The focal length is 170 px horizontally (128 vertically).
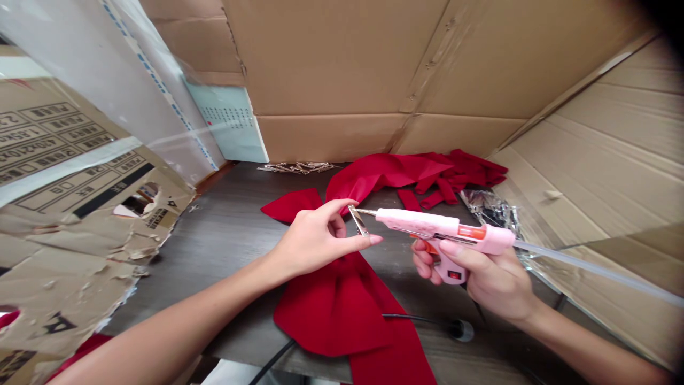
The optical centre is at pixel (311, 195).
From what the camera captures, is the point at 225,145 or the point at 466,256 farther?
the point at 225,145

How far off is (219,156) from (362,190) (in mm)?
430

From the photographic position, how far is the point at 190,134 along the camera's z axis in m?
0.400

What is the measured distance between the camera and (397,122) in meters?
0.412

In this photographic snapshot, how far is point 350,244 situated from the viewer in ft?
0.593

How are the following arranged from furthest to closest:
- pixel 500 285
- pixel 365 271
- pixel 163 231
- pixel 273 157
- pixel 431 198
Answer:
pixel 273 157, pixel 431 198, pixel 163 231, pixel 365 271, pixel 500 285

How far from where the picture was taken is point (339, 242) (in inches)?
7.09

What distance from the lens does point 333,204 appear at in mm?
207

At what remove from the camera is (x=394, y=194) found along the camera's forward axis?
0.405 meters

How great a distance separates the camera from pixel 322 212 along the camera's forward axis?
0.196m

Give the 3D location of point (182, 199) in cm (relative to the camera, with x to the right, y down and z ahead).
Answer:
(-26.1, 1.1, 34.7)

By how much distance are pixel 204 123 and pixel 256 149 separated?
0.139 meters

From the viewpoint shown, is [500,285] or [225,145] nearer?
[500,285]

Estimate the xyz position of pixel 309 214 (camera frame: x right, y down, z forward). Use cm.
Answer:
(-0.3, 2.8, 19.2)

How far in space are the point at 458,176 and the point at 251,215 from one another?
494 mm

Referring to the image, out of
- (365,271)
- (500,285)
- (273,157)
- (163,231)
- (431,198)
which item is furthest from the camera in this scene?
(273,157)

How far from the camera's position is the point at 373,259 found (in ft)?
0.877

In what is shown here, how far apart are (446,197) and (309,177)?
31.4cm

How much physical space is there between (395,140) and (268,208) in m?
0.406

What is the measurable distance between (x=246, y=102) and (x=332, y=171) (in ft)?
0.941

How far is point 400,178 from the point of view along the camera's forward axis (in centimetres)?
41.5

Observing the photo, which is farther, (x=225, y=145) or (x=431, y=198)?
(x=225, y=145)

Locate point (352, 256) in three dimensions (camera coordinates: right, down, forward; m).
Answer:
(0.055, 0.112, 0.237)
